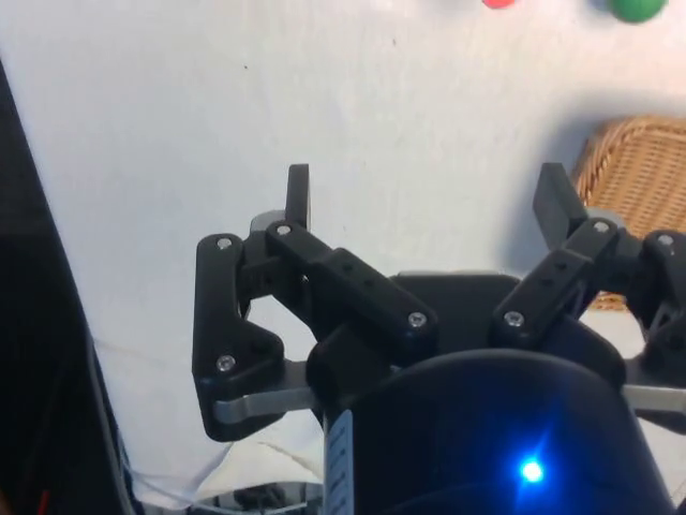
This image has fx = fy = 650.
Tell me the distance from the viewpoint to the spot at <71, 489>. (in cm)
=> 111.1 centimeters
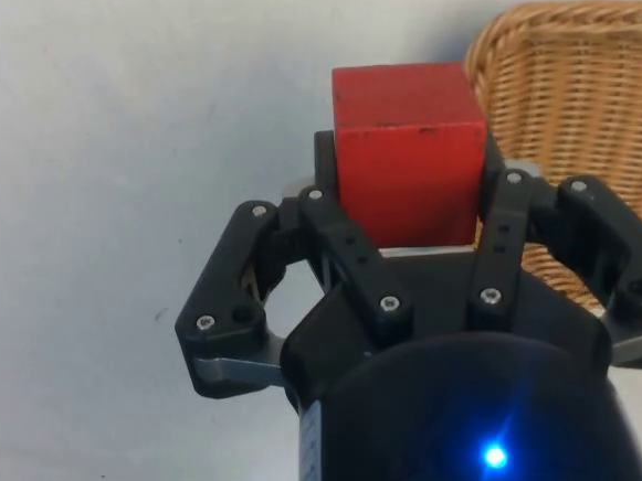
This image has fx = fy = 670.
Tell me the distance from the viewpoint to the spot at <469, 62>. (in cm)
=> 32.8 centimeters
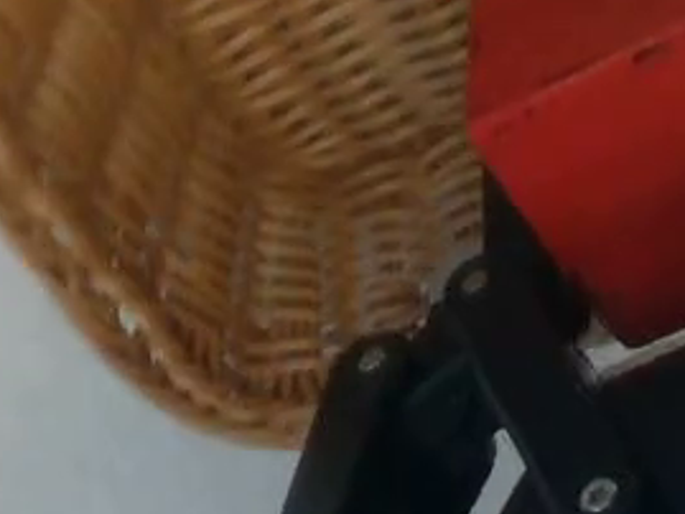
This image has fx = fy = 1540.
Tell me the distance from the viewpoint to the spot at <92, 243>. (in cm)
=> 30.3 centimeters
